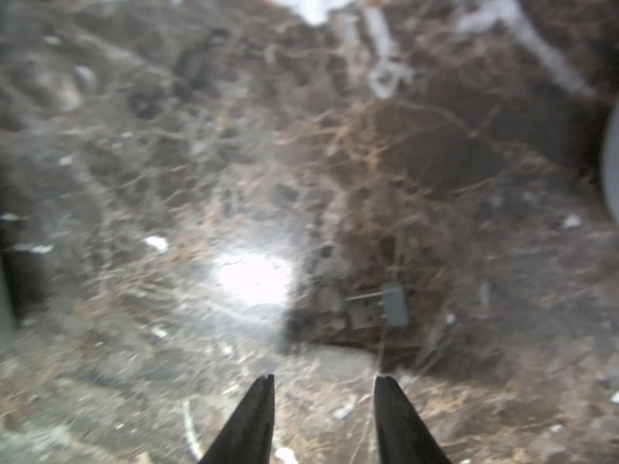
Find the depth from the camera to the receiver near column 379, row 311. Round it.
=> Roughly 4 inches.
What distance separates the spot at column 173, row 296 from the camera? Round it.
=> I'd estimate 4 inches.
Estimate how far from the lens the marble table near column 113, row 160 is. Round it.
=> 4 inches, roughly.
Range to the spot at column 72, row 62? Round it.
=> Depth: 3 inches.
